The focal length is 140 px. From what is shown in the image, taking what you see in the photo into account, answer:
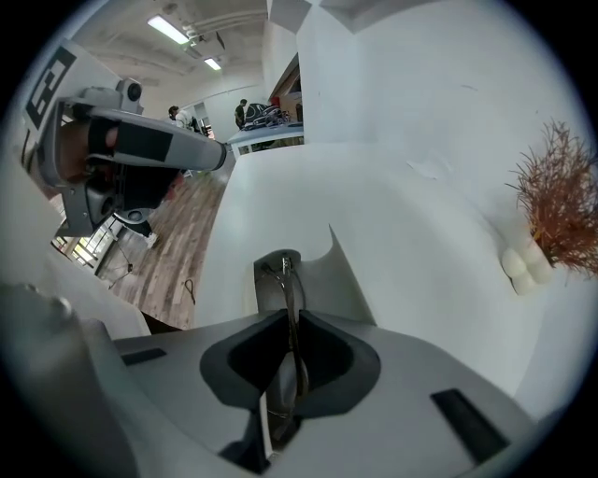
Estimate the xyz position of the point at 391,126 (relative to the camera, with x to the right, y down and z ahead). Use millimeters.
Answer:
(361, -440, 397)

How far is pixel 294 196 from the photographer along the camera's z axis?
0.811ft

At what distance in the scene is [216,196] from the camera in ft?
6.002

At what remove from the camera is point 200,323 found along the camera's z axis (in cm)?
11.5

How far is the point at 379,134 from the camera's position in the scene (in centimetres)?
47.2

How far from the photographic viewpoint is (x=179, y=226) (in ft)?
4.861

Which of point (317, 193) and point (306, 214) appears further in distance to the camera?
point (317, 193)

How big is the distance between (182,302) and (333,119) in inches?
62.70

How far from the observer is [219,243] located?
0.187 meters

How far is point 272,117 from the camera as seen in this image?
1188 millimetres

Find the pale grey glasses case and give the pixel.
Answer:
(332,275)

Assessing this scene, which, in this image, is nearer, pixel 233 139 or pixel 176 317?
pixel 176 317

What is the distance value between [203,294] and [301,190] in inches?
8.95

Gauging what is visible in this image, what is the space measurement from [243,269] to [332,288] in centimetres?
10.2

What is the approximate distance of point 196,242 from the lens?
1272 mm

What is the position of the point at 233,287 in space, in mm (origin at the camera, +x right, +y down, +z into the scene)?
(-71, 52, 143)

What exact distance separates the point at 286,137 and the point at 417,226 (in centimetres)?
119.0

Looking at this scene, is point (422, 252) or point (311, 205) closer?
point (422, 252)
